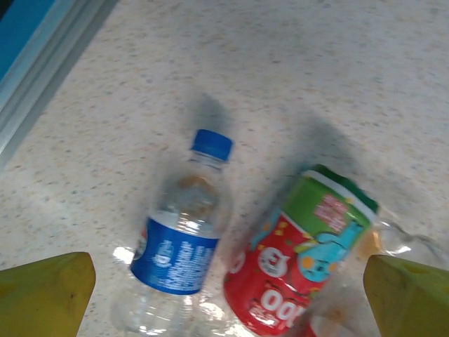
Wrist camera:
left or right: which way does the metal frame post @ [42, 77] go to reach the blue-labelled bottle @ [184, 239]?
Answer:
Right
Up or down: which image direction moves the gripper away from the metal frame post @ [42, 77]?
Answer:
Down
